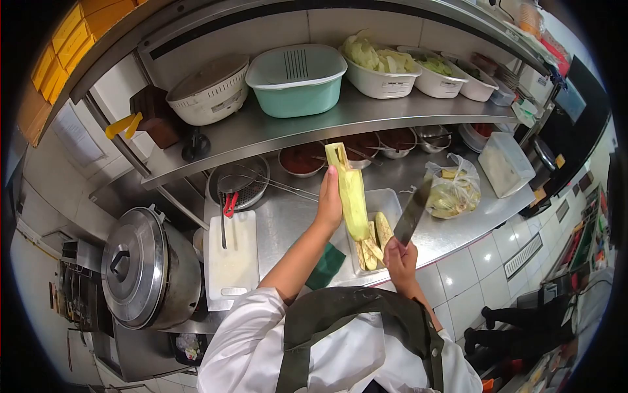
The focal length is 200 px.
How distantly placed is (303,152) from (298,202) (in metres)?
0.186

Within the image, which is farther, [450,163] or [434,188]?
[450,163]

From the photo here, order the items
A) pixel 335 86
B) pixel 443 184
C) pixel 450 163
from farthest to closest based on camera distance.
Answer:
pixel 450 163
pixel 443 184
pixel 335 86

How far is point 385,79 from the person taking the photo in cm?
39.4

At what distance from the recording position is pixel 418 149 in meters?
0.853

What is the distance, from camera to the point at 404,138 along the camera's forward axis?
0.756 meters

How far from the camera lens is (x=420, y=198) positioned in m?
0.257

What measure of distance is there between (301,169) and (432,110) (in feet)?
1.667

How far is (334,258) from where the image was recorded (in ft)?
2.043

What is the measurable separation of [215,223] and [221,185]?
15.0 centimetres

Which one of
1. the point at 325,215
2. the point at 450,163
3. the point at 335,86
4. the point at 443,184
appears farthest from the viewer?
the point at 450,163

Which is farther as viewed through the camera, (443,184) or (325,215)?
(443,184)

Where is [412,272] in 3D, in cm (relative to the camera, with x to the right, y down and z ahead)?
(17.6, 13.5, 32.0)

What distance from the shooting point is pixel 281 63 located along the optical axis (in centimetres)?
48.9

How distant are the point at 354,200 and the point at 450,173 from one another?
0.645 meters

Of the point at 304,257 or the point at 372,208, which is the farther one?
the point at 372,208

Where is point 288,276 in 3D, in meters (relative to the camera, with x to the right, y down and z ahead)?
(-0.050, 0.143, 0.349)

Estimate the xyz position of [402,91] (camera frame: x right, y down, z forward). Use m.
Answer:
(0.221, -0.276, 0.433)

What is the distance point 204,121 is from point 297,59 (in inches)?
12.89

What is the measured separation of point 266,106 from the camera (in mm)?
407

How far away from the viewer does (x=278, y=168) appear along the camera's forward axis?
0.806m

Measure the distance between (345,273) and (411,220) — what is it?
408 mm

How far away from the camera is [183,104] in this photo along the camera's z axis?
1.121 ft
